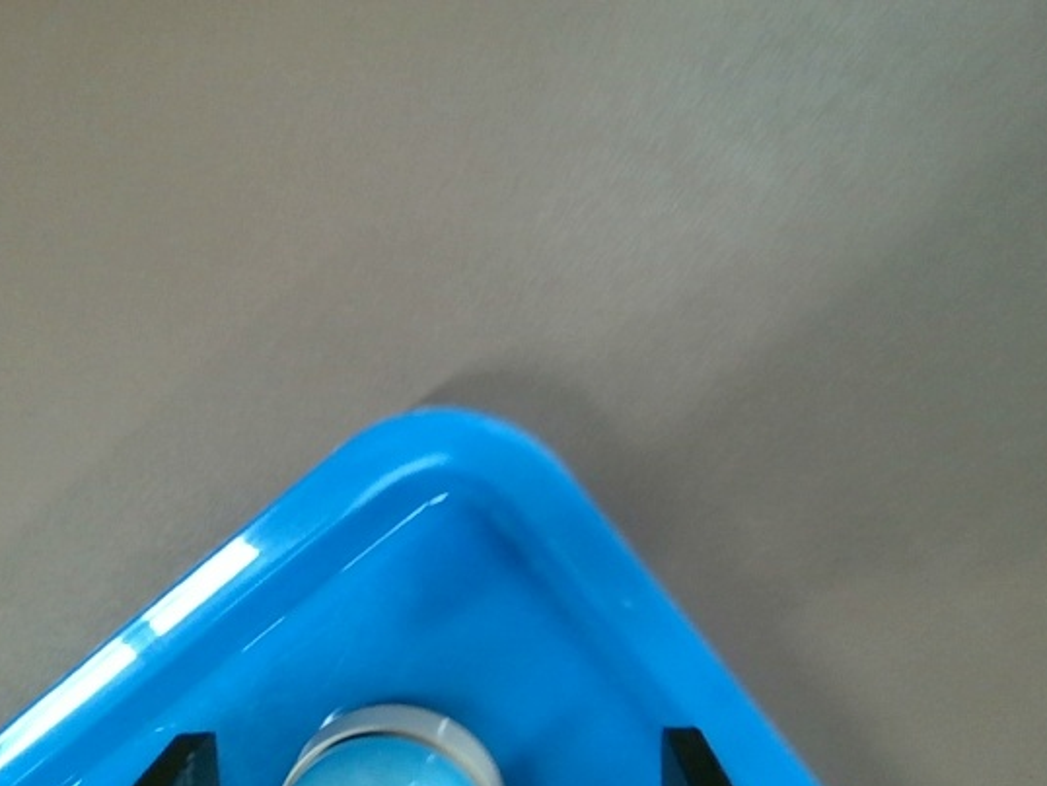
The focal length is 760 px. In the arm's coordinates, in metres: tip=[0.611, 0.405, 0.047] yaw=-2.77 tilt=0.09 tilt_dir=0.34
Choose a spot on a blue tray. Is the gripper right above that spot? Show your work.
Blue tray: at (438, 572)
Where the gripper would land: (464, 663)
Error right in the picture ≈ -0.006 m
Error up in the picture ≈ 0.026 m
Picture right, in the arm's axes = (cos(yaw), sin(yaw)) = (cos(-2.77), sin(-2.77)) = (-0.932, -0.363)
Picture up, in the arm's axes = (-sin(yaw), cos(yaw)) = (0.363, -0.932)
Move = error right * picture right + error up * picture up = -0.006 * (-0.932, -0.363) + 0.026 * (0.363, -0.932) = (0.015, -0.022) m
Goal = tip + move = (0.611, 0.405) + (0.015, -0.022) = (0.626, 0.383) m
Length of the move = sqrt(0.015^2 + (-0.022)^2) = 0.027 m
Lined up (within 0.02 m)? 0.027 >= 0.02, so no
